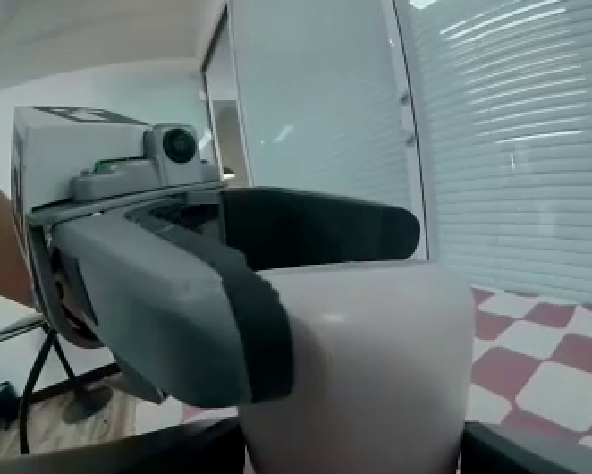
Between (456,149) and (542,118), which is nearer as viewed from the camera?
(542,118)

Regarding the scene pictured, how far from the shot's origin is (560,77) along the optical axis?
0.289m

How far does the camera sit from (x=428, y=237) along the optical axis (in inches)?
22.25

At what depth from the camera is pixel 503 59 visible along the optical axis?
37.0 centimetres

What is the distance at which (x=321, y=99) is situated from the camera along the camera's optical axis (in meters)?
0.860

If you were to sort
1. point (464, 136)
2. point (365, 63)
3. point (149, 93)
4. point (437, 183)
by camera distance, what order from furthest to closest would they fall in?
point (149, 93) > point (365, 63) > point (437, 183) > point (464, 136)

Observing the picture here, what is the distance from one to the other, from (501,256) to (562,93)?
1.016 ft

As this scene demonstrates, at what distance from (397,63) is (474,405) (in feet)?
2.188

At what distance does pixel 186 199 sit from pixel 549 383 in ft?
1.071

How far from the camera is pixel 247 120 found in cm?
148.1

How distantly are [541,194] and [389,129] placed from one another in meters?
0.378

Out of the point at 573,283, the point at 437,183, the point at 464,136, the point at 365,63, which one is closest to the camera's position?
the point at 573,283

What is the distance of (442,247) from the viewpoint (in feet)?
1.795

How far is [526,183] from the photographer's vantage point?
0.372 metres

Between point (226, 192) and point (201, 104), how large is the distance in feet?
8.741

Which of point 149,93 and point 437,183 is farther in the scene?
point 149,93

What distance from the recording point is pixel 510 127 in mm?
384

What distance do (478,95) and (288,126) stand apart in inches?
29.92

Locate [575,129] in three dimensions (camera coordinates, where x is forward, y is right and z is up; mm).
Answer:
(285, 414, 197)

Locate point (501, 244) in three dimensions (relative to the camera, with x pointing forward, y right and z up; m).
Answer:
(0.424, 0.384, 0.002)

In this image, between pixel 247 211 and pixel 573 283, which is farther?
pixel 573 283

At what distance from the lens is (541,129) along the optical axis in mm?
336

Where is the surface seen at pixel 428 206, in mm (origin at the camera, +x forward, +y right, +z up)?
(560, 288, 76)
